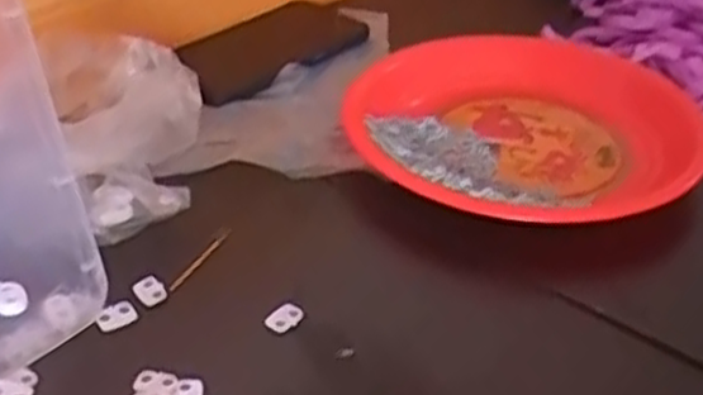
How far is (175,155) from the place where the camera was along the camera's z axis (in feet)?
1.921

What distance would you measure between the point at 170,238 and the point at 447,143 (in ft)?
0.619

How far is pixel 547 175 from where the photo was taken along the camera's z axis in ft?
1.903

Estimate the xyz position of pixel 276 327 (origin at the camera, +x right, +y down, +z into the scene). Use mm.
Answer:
(-37, 64, 470)

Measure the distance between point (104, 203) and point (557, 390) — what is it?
26.9 cm

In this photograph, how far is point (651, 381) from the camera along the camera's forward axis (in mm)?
461

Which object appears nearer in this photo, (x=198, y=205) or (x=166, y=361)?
(x=166, y=361)

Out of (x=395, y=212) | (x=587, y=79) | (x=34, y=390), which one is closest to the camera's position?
(x=34, y=390)

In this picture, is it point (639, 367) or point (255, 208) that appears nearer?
point (639, 367)

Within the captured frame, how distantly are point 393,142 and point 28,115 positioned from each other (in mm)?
229

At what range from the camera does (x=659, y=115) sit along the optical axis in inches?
24.27

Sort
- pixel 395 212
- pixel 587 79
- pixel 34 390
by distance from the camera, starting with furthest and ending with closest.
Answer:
pixel 587 79 > pixel 395 212 > pixel 34 390

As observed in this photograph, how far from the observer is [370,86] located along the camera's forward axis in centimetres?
60.6

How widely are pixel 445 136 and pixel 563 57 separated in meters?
0.136

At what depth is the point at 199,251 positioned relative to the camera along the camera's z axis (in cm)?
51.7

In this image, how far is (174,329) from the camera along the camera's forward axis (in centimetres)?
46.9

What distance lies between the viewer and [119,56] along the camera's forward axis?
0.580 meters

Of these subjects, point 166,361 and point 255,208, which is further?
point 255,208

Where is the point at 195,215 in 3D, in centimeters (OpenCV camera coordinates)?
(-8.6, 1.0, 53.7)

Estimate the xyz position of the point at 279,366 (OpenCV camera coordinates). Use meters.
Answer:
(-0.034, 0.079, 0.449)

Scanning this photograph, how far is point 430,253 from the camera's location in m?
0.529

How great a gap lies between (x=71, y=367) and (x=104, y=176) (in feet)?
0.429

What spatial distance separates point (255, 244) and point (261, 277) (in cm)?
2.8
